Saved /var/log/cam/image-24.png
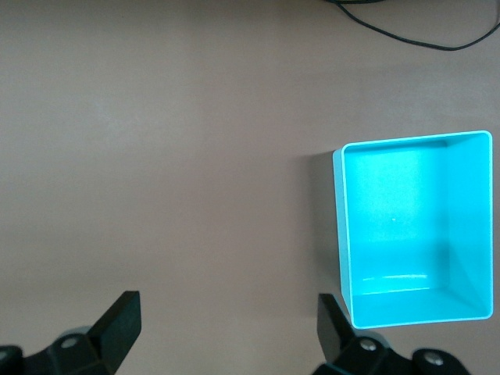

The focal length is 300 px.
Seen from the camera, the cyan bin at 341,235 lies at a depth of 556 mm.
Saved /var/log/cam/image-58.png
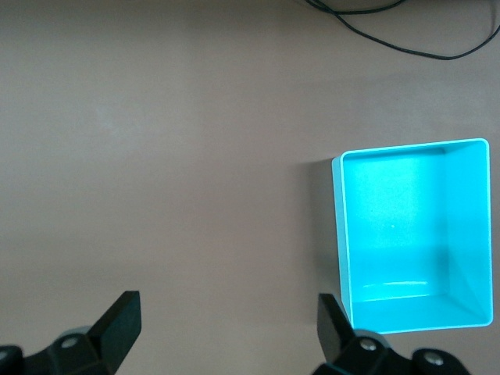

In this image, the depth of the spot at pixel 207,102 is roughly 581 mm.
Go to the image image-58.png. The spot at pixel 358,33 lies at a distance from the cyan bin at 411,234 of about 403 mm.
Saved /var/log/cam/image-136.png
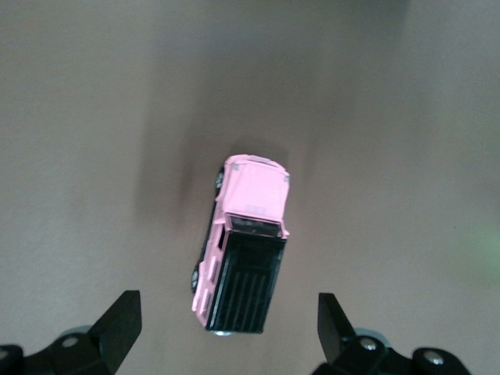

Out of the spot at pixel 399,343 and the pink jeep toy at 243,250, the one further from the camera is the spot at pixel 399,343.
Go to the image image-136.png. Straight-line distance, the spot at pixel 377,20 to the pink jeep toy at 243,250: 224 mm.
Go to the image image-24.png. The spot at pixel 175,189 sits 595 mm from the camera.
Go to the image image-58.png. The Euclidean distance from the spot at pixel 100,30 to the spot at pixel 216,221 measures 428 mm.
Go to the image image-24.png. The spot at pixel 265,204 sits 596 mm from the camera.
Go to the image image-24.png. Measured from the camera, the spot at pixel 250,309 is 622 mm away.
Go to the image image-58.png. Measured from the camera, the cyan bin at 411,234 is 602 mm away.
